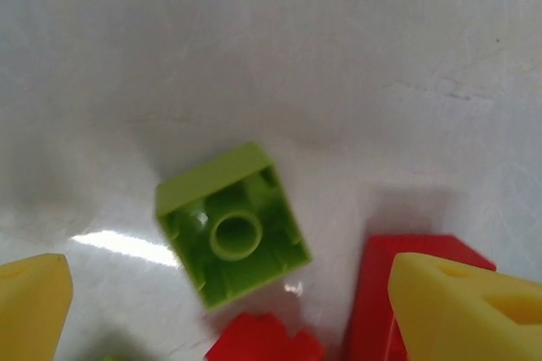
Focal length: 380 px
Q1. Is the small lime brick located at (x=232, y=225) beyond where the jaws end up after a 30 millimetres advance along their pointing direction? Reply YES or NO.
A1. NO

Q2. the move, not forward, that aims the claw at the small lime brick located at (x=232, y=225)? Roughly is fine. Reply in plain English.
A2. Before approaching the small lime brick located at (x=232, y=225), the arm must first move 1 millimetre to the right and 4 millimetres up.

